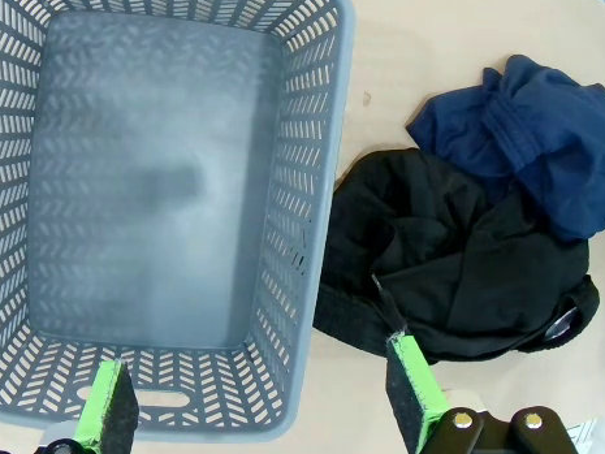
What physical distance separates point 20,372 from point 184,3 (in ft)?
0.993

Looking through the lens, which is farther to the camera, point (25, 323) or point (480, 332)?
point (480, 332)

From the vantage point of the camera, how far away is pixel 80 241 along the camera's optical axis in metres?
0.361

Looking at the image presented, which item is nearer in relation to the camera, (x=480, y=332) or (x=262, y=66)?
(x=262, y=66)

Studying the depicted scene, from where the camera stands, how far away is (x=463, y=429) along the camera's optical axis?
9.6 centimetres

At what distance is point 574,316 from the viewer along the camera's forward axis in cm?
41.3

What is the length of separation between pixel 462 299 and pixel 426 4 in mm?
273

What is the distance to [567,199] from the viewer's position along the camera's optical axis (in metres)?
0.389

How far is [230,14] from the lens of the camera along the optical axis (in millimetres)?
325

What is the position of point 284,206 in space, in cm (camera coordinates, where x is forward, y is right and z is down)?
(35.2, -1.4, -1.6)

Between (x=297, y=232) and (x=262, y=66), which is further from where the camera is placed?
(x=262, y=66)

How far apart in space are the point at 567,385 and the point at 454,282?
1.174 feet

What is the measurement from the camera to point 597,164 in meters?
0.364

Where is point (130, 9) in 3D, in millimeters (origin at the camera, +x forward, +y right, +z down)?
(324, -132, -171)

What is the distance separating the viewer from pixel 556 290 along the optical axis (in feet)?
1.313

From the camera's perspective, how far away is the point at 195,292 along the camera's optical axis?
0.398 m

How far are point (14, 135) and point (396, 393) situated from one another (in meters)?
0.308

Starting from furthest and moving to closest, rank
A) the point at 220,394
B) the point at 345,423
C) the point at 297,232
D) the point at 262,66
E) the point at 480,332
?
the point at 345,423
the point at 480,332
the point at 262,66
the point at 220,394
the point at 297,232

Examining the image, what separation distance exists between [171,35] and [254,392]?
0.291 meters

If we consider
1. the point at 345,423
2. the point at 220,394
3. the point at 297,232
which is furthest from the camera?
the point at 345,423

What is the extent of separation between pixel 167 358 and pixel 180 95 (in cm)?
22.3

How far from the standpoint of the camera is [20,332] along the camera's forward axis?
0.337 m

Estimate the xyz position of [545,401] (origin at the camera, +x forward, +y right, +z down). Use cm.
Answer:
(56.2, 34.0, 24.0)
